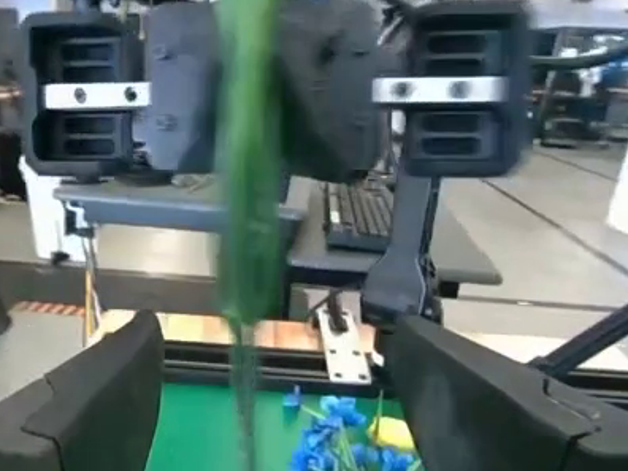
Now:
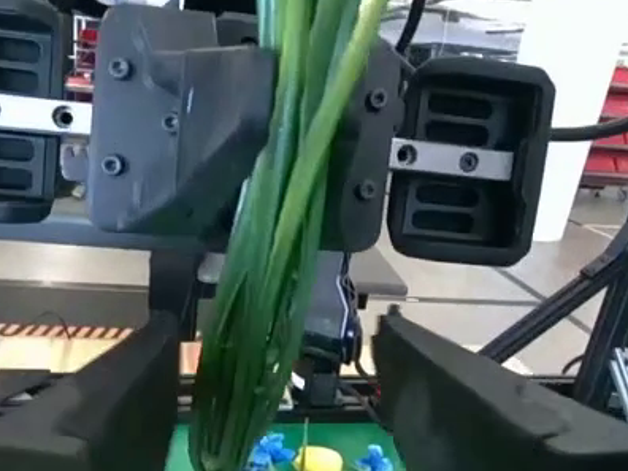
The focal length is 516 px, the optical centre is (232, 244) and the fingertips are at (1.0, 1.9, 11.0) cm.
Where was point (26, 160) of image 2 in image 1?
[110, 132]
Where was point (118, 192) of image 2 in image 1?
[169, 142]
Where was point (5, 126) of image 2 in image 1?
[92, 106]
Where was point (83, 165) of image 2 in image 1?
[145, 127]
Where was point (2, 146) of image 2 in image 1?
[93, 124]
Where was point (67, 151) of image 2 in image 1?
[136, 120]
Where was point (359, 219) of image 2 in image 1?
[357, 145]
